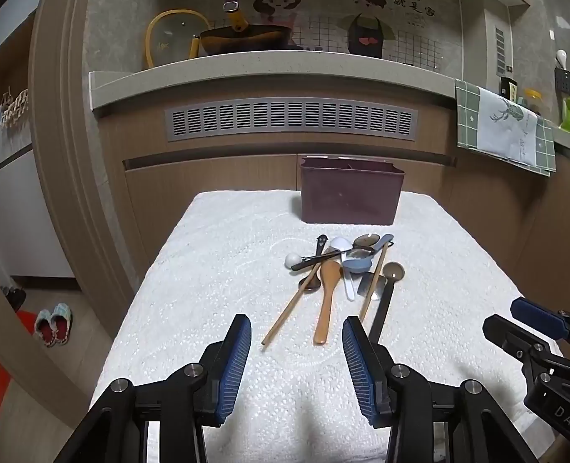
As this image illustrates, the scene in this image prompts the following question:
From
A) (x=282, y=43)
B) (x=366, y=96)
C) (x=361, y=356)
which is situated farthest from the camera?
(x=282, y=43)

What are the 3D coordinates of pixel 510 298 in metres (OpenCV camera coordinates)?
(0.341, 0.092, 0.265)

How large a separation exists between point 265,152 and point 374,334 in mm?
457

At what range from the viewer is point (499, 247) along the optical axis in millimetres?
700

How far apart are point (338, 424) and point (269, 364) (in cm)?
8.7

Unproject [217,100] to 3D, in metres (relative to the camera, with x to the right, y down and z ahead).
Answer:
(-0.149, -0.288, 0.498)

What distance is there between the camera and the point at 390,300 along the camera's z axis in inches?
11.19

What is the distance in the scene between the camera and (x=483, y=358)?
0.195 m

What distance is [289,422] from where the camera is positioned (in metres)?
0.165

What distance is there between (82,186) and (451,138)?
909 millimetres

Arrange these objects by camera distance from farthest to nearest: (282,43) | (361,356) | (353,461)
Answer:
(282,43)
(353,461)
(361,356)

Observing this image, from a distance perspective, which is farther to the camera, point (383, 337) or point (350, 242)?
point (350, 242)

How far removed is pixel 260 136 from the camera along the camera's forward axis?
543 mm

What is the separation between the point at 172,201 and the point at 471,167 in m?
0.818

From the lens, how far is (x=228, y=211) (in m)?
0.506

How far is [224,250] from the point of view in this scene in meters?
0.387

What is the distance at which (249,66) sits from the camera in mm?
446

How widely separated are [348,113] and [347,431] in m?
0.569

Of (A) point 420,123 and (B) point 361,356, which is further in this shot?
(A) point 420,123

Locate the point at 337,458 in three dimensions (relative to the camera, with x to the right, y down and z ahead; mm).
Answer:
(39, 171, 134)

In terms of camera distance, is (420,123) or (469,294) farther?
(420,123)

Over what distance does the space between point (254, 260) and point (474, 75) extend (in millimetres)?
1312

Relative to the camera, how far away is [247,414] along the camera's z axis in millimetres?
171
